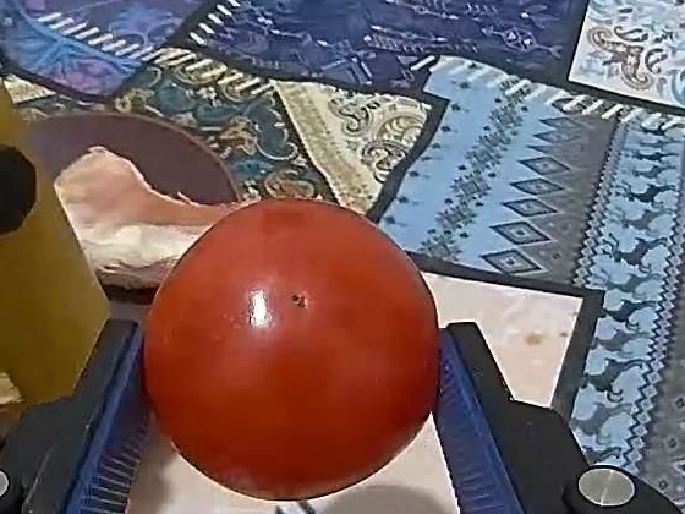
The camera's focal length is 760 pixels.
1. Do you know how wide the round red tomato is?
0.044 m
2. Which one is more distant from the lens: the patterned patchwork cloth or the round red tomato?
the patterned patchwork cloth
